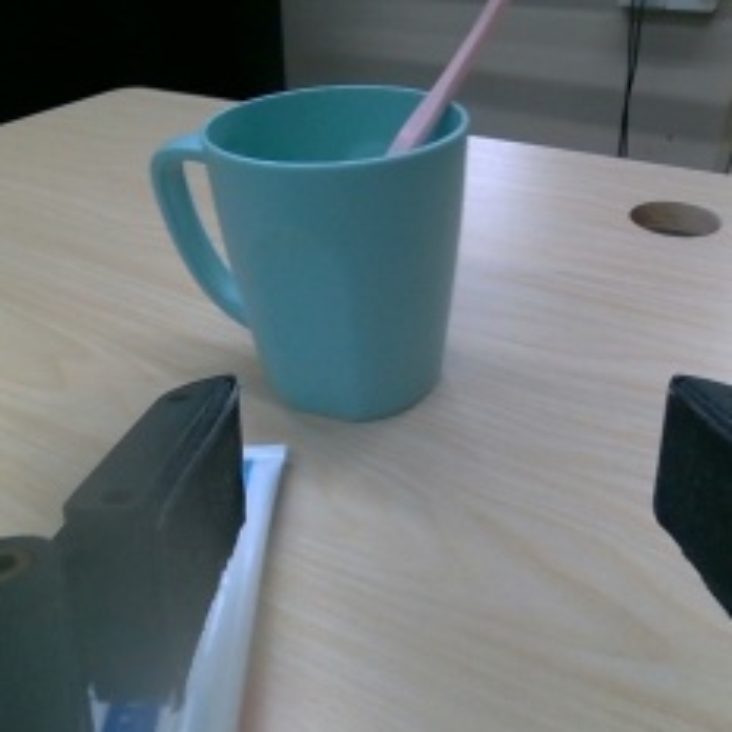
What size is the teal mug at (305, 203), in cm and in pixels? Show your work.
True span ≈ 11.8 cm
Opposite edges: (290, 404), (314, 90)
Apparent span = √((314 − 290)² + (404 − 90)²) = 315 px
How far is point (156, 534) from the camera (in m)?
0.069
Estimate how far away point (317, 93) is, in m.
0.254
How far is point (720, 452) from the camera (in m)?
0.084
